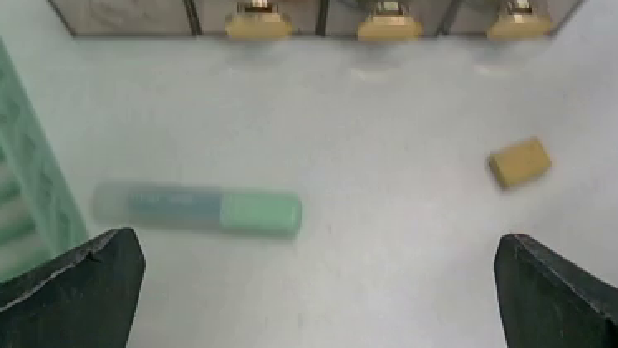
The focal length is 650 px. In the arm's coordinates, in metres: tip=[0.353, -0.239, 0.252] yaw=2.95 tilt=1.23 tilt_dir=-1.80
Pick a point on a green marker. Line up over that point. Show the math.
Green marker: at (199, 209)
Spot straight below the gripper: (290, 342)
Gap right in the image ≈ -0.055 m
Gap up in the image ≈ 0.071 m
Image right, in the arm's axes = (cos(yaw), sin(yaw)) = (cos(2.95), sin(2.95)) = (-0.982, 0.190)
Image up, in the arm's axes = (-sin(yaw), cos(yaw)) = (-0.190, -0.982)
Move = gap right · image right + gap up · image up = -0.055 · (-0.982, 0.190) + 0.071 · (-0.190, -0.982) = (0.041, -0.080) m
Goal = tip + move = (0.353, -0.239) + (0.041, -0.080) = (0.394, -0.319) m
Distance to move = √(0.041² + (-0.080)²) = 0.090 m
Already lined up (within 0.02 m)? 0.090 ≥ 0.02, so no
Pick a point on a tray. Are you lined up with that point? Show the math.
Tray: at (128, 20)
Spot straight below the gripper: (290, 342)
Gap right in the image ≈ -0.104 m
Gap up in the image ≈ 0.186 m
Image right, in the arm's axes = (cos(yaw), sin(yaw)) = (cos(2.95), sin(2.95)) = (-0.982, 0.190)
Image up, in the arm's axes = (-sin(yaw), cos(yaw)) = (-0.190, -0.982)
Move = gap right · image right + gap up · image up = -0.104 · (-0.982, 0.190) + 0.186 · (-0.190, -0.982) = (0.067, -0.202) m
Goal = tip + move = (0.353, -0.239) + (0.067, -0.202) = (0.420, -0.441) m
Distance to move = √(0.067² + (-0.202)²) = 0.213 m
Lined up (within 0.02 m)? 0.213 ≥ 0.02, so no
